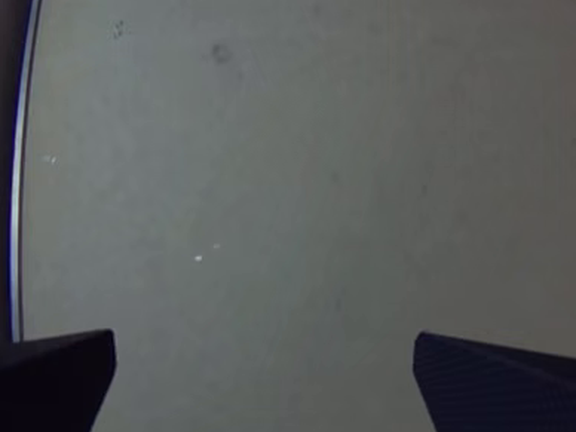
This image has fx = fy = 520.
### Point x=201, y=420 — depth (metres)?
Approximately 0.609 m.

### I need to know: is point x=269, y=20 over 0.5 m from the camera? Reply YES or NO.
YES

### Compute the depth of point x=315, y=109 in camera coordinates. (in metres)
0.694 m from the camera.

